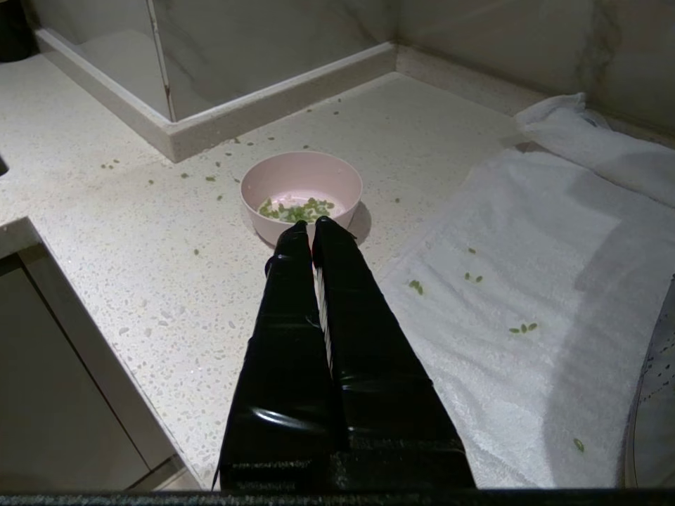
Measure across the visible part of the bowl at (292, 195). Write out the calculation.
Real size ≈ 12.0 cm
Endpoints: (245, 206), (361, 180)
Size in the image = √((361 − 245)² + (206 − 180)²) = 119 px
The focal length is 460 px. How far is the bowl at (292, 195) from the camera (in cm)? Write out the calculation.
Distance from the camera = focal length × real size ÷ size in the image = 460 × 12.0 ÷ 119 = 46.4 cm
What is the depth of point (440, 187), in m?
0.510
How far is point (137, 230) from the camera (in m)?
0.471
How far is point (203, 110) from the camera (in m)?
0.561
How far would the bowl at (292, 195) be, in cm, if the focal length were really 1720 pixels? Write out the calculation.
Distance from the camera = focal length × real size ÷ size in the image = 1720 × 12.0 ÷ 119 = 173.4 cm
